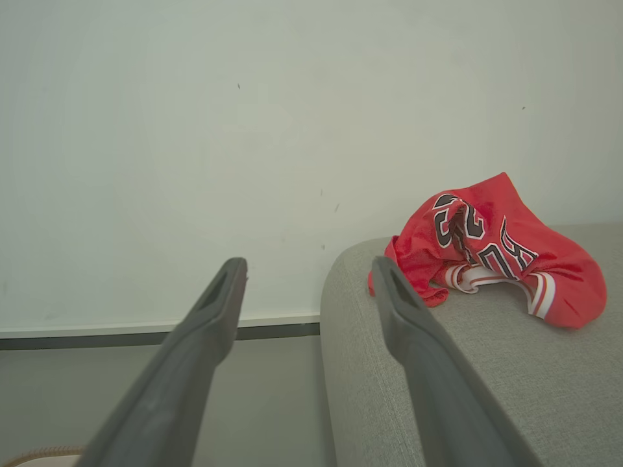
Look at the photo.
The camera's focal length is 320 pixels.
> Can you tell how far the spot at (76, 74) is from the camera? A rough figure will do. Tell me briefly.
Somewhere near 23 inches.
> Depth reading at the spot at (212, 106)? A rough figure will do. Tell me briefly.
Depth: 24 inches.
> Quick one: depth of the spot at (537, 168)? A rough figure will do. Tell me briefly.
I'd estimate 26 inches.
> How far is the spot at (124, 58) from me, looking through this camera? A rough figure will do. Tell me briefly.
Depth: 23 inches.
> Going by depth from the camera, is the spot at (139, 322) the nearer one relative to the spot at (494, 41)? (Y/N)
N
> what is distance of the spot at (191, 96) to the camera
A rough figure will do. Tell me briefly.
Close to 24 inches.
